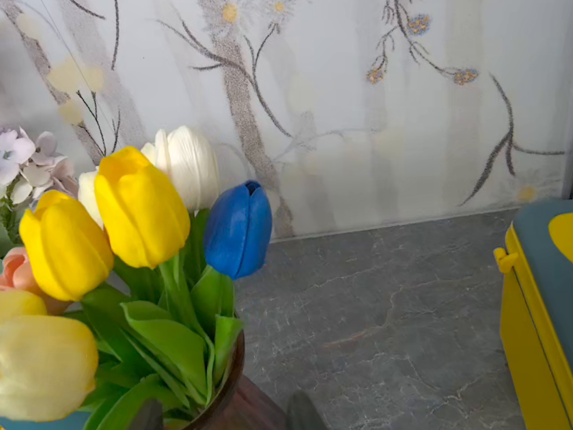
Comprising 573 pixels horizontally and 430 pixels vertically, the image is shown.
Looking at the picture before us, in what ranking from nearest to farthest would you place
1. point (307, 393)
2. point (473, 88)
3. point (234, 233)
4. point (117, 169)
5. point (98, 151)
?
1. point (117, 169)
2. point (234, 233)
3. point (307, 393)
4. point (473, 88)
5. point (98, 151)

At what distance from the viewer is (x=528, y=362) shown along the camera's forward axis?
1.082ft

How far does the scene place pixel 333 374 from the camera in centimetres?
42.9

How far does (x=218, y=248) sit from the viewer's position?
0.167 meters

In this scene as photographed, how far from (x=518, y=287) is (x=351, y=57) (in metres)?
0.290

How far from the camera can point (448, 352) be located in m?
0.424

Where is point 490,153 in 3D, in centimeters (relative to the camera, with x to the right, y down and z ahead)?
(26.2, -7.6, 54.5)

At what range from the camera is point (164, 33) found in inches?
17.53

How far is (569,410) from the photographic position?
247 mm

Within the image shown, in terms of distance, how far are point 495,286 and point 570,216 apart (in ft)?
0.568

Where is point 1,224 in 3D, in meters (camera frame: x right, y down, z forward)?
(-0.221, 0.007, 0.245)

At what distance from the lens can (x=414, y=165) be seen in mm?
554

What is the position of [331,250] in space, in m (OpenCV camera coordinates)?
(0.061, 0.049, 0.566)

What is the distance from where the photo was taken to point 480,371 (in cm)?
40.6

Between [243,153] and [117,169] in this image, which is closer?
[117,169]

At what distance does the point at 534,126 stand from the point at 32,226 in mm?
573

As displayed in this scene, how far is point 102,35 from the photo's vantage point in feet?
1.463

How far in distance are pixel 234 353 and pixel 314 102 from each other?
370mm

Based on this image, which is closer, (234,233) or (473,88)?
(234,233)

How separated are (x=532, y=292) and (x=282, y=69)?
0.338 meters

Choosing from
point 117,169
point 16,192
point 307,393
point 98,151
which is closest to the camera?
point 117,169

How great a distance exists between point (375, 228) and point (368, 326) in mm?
187
